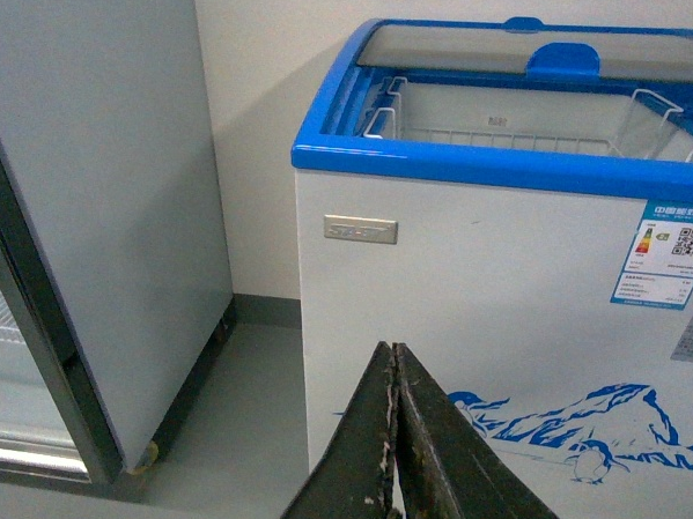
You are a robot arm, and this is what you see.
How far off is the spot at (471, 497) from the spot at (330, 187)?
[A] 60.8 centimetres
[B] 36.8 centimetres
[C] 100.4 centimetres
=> B
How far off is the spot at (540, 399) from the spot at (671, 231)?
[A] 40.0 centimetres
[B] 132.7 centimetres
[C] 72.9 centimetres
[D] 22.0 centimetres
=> D
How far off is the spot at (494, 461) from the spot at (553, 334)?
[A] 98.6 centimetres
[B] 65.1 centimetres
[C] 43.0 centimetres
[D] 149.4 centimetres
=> C
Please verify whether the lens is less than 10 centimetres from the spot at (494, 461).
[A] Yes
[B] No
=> A
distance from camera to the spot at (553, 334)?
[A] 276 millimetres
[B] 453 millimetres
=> B
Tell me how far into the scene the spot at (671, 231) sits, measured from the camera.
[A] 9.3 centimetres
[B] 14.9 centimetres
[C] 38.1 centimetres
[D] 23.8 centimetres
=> C
